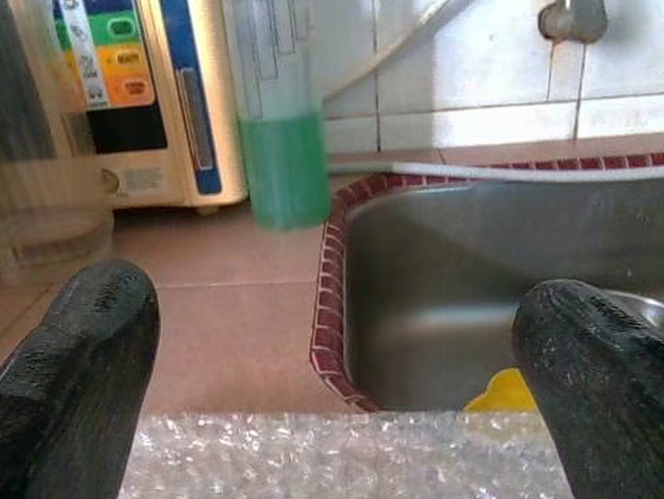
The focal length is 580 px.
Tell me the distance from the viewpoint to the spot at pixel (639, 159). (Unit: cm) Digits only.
50.7
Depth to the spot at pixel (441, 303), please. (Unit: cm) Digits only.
53.6
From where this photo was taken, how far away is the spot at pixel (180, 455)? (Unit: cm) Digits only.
19.9
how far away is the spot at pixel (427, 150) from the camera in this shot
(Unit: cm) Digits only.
57.2
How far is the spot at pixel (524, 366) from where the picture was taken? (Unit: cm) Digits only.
10.1
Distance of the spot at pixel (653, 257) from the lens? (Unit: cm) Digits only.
52.0
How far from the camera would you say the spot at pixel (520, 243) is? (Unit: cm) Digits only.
52.0
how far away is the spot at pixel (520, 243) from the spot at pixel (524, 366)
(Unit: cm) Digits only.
44.0
